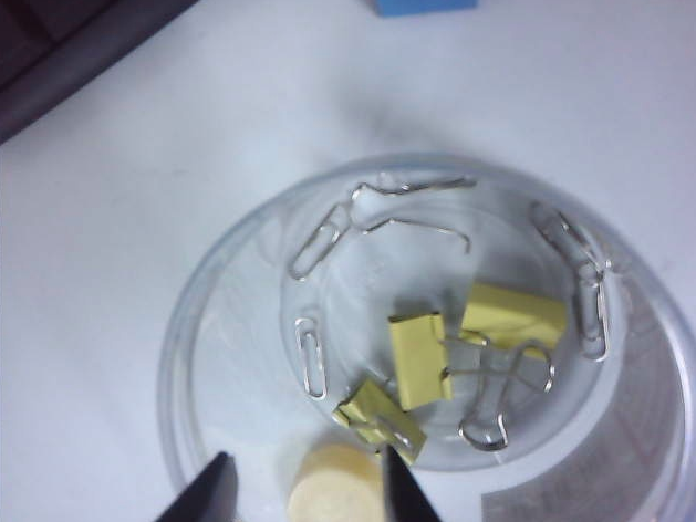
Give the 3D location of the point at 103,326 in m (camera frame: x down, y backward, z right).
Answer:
(0.023, -0.178, -0.085)

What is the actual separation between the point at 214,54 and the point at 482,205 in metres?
0.09

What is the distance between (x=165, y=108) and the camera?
0.16 meters

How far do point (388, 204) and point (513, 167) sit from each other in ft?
0.12

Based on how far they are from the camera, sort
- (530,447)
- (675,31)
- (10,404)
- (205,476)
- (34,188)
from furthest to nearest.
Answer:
(10,404) > (34,188) > (530,447) > (675,31) > (205,476)

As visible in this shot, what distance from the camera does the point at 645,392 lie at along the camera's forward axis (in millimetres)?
135

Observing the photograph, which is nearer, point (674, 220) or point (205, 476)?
point (205, 476)

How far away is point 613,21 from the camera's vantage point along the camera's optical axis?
0.12 m

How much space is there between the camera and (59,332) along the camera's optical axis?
7.19 inches

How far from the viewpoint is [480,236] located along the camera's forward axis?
14.1 cm

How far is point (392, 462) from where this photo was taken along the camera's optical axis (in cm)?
8.9

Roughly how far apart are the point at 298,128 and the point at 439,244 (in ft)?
0.18

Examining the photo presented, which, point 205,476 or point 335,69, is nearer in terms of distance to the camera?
point 205,476

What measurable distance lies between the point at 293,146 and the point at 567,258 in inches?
3.30

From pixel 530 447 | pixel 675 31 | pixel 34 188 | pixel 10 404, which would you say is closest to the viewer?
pixel 675 31

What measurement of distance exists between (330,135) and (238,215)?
0.04 metres

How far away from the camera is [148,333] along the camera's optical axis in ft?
0.57

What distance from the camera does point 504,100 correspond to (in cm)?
13.3

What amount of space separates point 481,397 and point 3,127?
0.17m

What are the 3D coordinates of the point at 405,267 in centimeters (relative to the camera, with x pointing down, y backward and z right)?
(0.2, -14.8, 1.7)

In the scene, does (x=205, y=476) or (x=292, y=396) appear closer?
(x=205, y=476)

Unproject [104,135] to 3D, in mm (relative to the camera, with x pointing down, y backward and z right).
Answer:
(-40, -163, -78)

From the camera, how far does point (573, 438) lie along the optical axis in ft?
0.48
